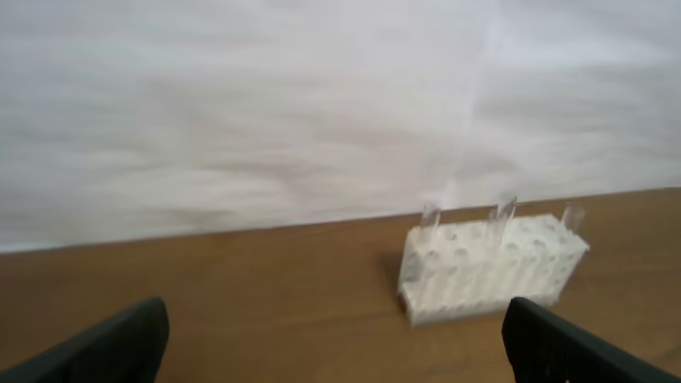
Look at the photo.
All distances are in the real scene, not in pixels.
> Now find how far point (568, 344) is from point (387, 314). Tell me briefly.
Around 33.3 centimeters.
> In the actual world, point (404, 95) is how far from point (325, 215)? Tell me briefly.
roughly 20.7 centimeters
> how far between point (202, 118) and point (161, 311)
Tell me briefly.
That's roughly 36.4 centimeters.
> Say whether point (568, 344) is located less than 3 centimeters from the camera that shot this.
no
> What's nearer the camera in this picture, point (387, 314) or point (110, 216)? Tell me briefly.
Pretty sure it's point (387, 314).
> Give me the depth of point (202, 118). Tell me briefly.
41.8 centimeters.
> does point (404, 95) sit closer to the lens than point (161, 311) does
no
